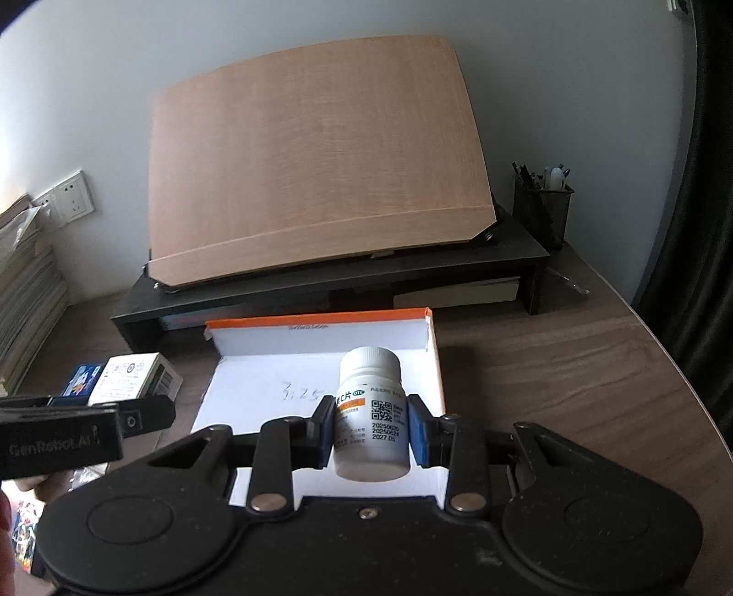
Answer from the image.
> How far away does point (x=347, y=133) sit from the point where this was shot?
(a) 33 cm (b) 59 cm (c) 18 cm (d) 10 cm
a
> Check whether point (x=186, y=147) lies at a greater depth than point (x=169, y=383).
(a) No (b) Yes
b
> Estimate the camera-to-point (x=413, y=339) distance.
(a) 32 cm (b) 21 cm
a
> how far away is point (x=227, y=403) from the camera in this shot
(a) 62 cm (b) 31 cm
b
